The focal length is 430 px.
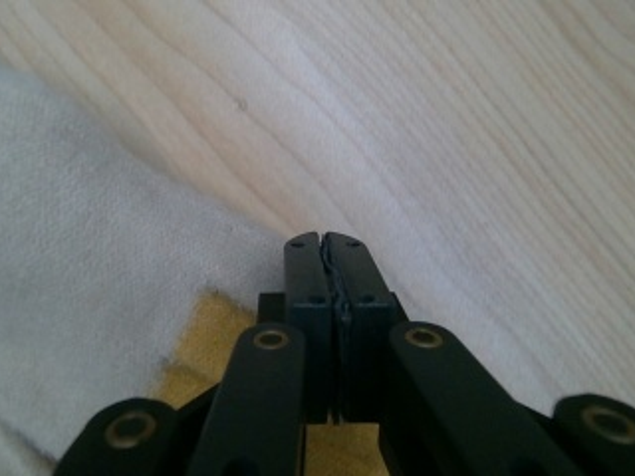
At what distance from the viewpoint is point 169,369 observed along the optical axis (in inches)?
4.30

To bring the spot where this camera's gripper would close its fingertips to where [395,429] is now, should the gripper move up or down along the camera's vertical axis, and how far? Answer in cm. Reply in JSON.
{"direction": "down", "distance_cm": 2.3}

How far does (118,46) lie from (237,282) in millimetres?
77

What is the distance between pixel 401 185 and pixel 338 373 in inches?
2.44

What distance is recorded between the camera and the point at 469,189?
0.416 ft

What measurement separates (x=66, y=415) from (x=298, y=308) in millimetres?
68

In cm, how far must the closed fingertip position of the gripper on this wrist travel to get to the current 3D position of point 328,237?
1.2

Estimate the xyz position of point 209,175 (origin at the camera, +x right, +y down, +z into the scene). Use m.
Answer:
(-0.030, -0.017, 0.118)

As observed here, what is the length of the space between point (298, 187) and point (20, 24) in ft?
0.305

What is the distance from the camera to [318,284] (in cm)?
8.3

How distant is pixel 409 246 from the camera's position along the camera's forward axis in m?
0.122

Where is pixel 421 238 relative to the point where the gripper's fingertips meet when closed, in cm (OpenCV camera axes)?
(2.9, -0.8, 1.0)

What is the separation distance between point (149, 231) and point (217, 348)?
3.6 centimetres

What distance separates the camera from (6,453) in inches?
3.84

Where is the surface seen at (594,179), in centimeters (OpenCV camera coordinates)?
(8.1, -1.7, 13.2)

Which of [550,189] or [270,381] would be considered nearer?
[270,381]

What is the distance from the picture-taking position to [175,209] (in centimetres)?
11.5

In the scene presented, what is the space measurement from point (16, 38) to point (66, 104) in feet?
0.091

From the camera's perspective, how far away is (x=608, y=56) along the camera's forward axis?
0.139 meters

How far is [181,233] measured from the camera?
114mm

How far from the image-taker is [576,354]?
123 millimetres

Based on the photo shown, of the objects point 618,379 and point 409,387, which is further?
point 618,379

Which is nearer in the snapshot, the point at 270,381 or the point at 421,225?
the point at 270,381

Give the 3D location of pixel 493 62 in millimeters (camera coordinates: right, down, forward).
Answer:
(53, -53, 134)

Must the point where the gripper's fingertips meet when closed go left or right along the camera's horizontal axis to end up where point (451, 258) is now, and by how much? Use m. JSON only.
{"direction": "right", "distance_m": 0.037}
